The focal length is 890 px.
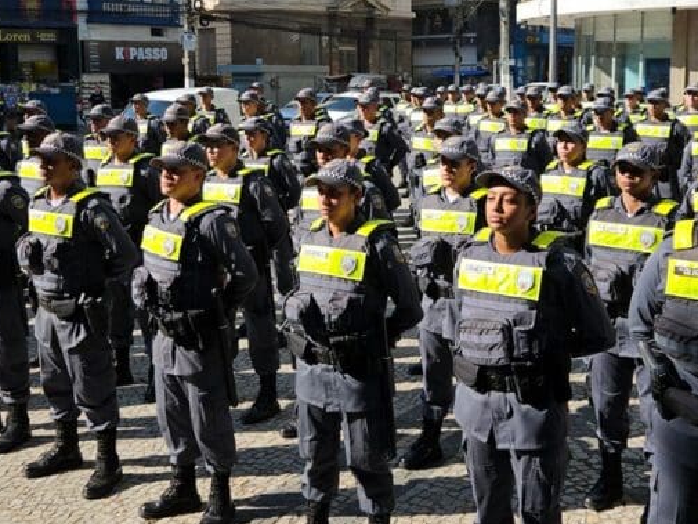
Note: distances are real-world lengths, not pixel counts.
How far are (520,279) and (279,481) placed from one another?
237 centimetres

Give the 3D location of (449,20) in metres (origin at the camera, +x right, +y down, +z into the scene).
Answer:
(8.55, -20.59, 74.49)

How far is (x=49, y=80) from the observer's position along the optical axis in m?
36.6

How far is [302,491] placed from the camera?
495 centimetres

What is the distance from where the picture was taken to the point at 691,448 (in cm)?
332

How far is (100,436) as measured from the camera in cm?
529

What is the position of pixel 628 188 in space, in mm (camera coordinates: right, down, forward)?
(1610, -429, 5167)

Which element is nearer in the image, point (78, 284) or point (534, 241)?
point (534, 241)

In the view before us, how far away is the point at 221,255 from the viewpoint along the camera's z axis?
479 centimetres

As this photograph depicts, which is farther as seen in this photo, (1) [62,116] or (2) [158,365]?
(1) [62,116]

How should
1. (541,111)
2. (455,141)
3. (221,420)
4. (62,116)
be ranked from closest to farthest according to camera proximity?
(221,420), (455,141), (541,111), (62,116)

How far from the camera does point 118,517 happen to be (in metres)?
4.99

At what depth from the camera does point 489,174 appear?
3.92m

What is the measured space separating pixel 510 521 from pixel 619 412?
127 centimetres

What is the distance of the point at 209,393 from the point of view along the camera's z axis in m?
4.75

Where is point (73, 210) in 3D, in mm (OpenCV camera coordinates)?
(-1662, -312, 5306)

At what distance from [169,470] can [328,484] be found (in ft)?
5.08

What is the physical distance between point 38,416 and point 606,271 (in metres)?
4.16

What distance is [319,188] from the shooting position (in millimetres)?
4295

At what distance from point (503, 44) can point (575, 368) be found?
2286 centimetres

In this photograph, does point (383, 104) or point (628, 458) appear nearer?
point (628, 458)

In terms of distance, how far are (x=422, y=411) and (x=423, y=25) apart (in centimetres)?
7271

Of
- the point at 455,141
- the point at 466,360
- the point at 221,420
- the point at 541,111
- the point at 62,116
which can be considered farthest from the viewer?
the point at 62,116
